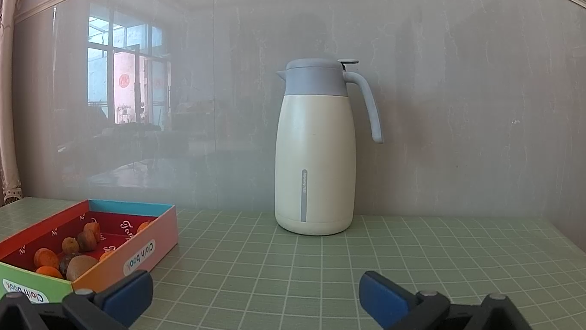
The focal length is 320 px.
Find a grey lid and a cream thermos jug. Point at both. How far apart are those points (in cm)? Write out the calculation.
Grey lid: pixel (308, 62), depth: about 44.4 cm
Cream thermos jug: pixel (315, 135), depth: about 46.1 cm
Gap in the image plane: about 11.1 cm
Depth gap = 46.1 - 44.4 = 1.7 cm
Distance = sqrt(gap in the image plane^2 + depth gap^2) = sqrt(11.1^2 + 1.7^2) = 11.2 cm
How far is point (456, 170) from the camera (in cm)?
53.8
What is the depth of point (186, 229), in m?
0.54
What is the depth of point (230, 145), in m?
0.62
